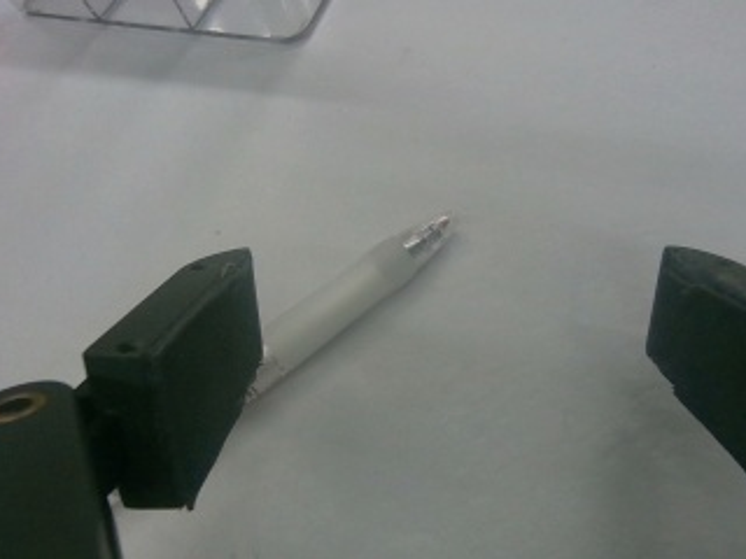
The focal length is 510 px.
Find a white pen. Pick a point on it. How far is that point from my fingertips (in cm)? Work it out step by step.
Where the fingertips would meet: pixel (458, 308), depth ≈ 11.2 cm
White pen: pixel (325, 313), depth ≈ 12.3 cm
Ahead = object depth - fingertip depth = 12.3 - 11.2 = 1.1 cm
Right of the fingertips ≈ -3.2 cm
Down from the fingertips ≈ 0.2 cm
Distance = sqrt(ahead^2 + right^2 + down^2) = sqrt(1.1^2 + (-3.2)^2 + 0.2^2) = 3.4 cm
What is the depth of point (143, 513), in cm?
10.9
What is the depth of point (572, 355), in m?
0.114
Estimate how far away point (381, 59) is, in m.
0.165
